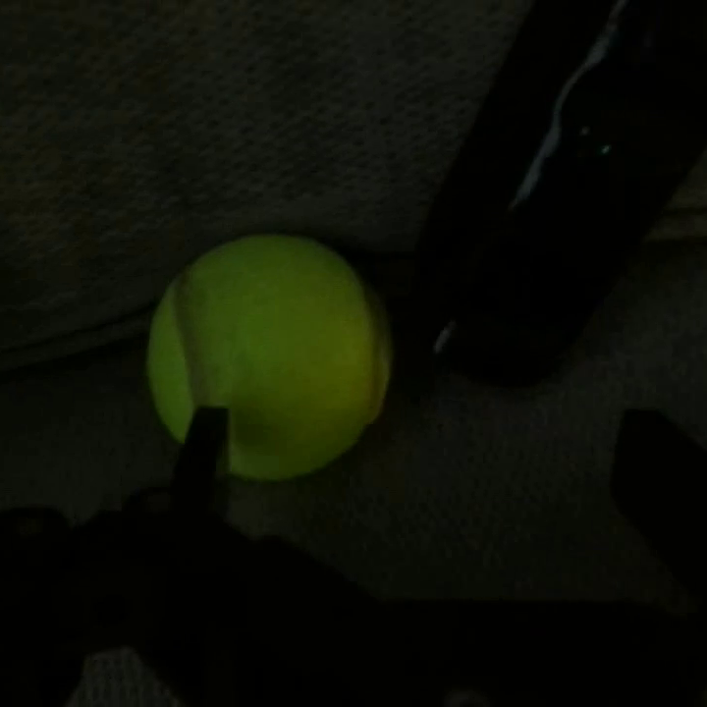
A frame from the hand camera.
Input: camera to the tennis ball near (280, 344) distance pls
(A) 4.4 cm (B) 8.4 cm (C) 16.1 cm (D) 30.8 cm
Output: (C)
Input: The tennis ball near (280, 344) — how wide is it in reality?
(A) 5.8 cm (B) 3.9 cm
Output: (A)
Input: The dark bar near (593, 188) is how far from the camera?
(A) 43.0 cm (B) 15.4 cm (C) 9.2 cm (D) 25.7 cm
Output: (B)
